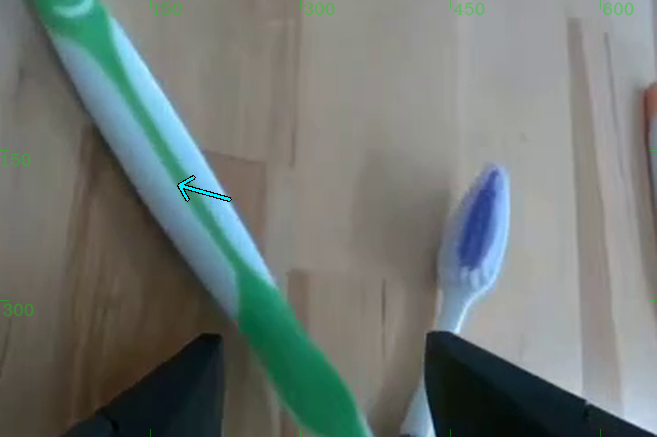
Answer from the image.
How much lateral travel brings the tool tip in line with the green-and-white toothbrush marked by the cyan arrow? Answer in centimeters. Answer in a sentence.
I need to move sideways to line up with the green-and-white toothbrush marked by the cyan arrow, and the move is 2.8 centimetres to the left.
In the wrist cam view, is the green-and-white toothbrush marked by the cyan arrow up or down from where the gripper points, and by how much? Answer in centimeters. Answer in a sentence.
In the tool frame, the up-or-down offset from the tool line to the green-and-white toothbrush marked by the cyan arrow is 3.1 centimetres up.
